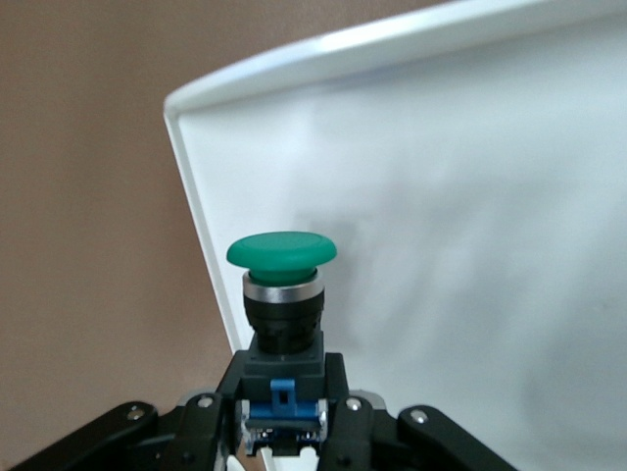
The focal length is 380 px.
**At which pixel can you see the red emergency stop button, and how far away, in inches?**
I can't see the red emergency stop button here.

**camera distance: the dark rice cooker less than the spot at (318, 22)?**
The camera can't see the dark rice cooker from here.

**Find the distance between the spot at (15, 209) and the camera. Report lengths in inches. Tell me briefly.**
I'd say 12.4 inches.

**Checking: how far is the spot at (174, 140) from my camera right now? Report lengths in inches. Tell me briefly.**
That's 9.9 inches.

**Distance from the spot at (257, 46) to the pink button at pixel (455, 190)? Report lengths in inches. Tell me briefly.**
I'd need a view that shows the pink button, and this one doesn't.

